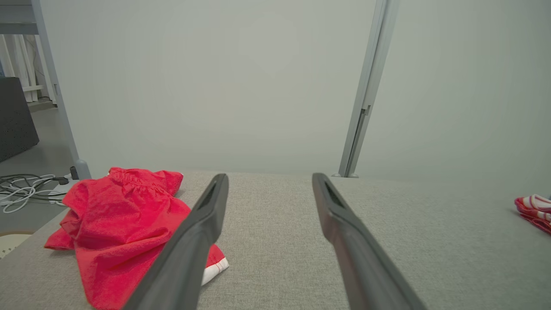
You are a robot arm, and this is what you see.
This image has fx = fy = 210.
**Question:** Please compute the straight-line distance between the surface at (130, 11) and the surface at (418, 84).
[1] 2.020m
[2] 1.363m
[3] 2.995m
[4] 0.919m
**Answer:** [4]

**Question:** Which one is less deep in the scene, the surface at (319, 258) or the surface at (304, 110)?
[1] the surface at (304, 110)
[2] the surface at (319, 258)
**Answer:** [2]

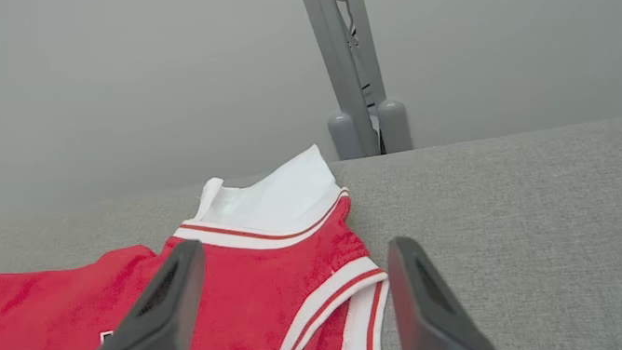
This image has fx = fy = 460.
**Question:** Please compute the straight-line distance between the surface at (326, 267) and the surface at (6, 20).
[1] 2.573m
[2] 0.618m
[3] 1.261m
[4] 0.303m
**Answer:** [2]

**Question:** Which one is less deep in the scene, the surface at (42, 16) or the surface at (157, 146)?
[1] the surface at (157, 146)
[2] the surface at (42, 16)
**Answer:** [2]

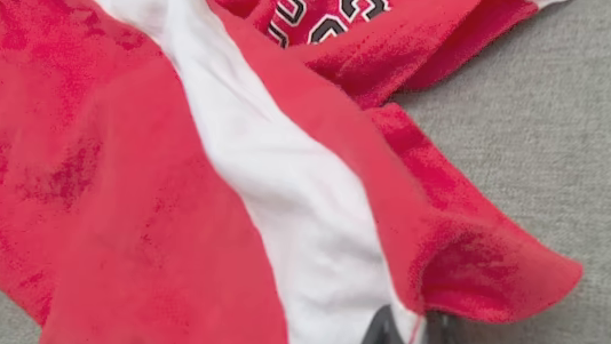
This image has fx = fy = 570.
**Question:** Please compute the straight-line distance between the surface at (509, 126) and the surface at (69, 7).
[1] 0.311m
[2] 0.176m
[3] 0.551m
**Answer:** [2]

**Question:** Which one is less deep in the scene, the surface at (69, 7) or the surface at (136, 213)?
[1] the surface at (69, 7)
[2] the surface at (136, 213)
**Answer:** [2]

